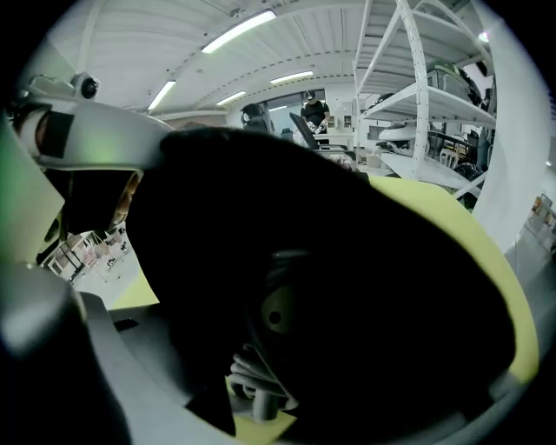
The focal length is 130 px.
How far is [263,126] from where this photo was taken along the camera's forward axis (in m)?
1.045

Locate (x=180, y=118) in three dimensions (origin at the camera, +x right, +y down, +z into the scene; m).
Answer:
(-3.539, -3.826, 3.345)

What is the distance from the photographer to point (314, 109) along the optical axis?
6.311ft

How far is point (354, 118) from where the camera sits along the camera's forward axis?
11.205 ft

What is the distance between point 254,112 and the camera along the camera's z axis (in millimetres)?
1015

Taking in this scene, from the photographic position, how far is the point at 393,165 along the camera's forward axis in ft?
2.070

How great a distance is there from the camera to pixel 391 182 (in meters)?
0.278

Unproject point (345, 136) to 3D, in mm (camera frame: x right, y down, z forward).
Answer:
(977, -1266, 1565)

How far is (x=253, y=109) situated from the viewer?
0.993 metres

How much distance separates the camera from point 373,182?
28.7 cm

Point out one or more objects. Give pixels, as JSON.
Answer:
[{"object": "hair dryer", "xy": [275, 318]}]
